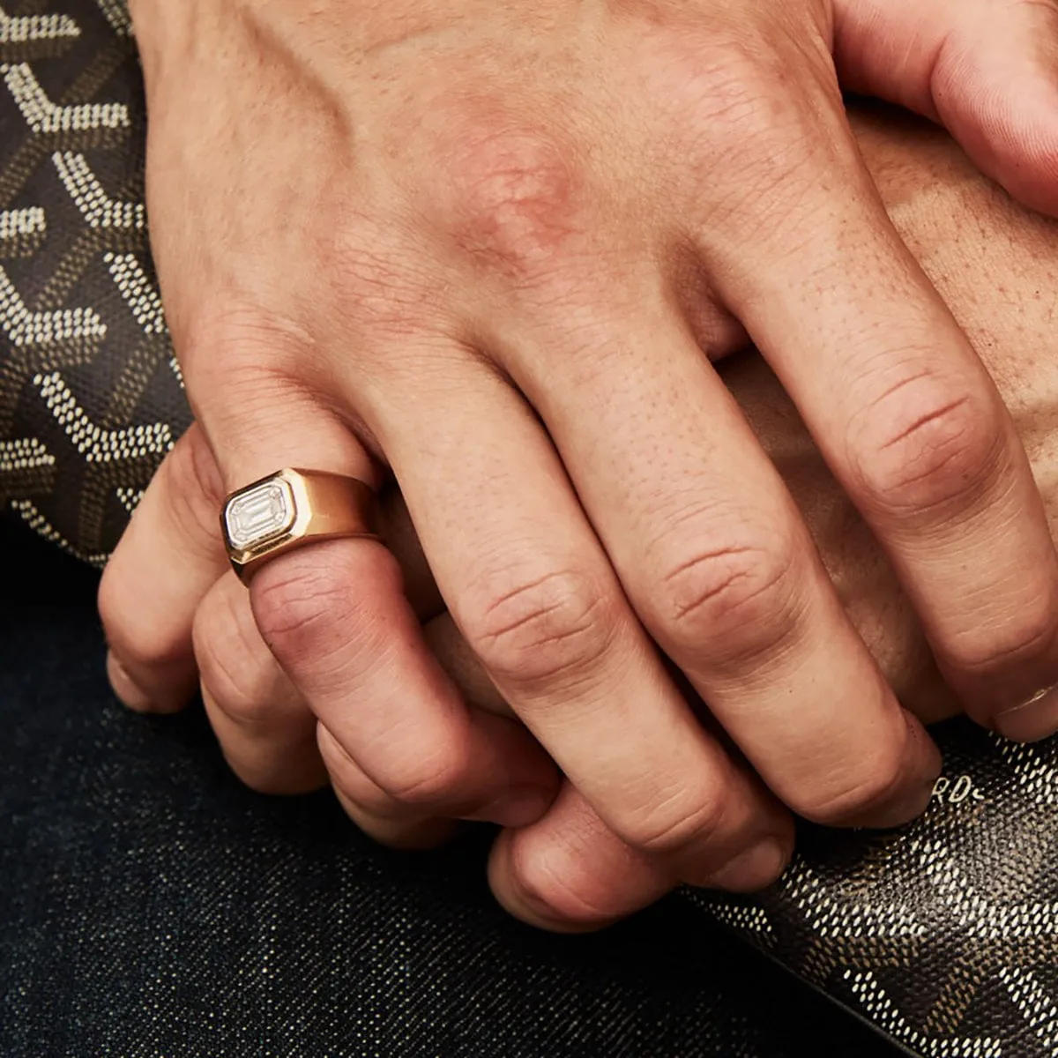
How far do you reckon the ring band @ x=294, y=514 is from the white gemstone @ x=259, y=514? I need it in centimetres. Just the number. 0.5
Along its longest axis, how long is the ring band @ x=294, y=514? I need it in centimetres. Just the number. 2.0
Estimate the camera's range to the ring band @ x=294, y=514. I need it in centimetres. Just the number. 25.9
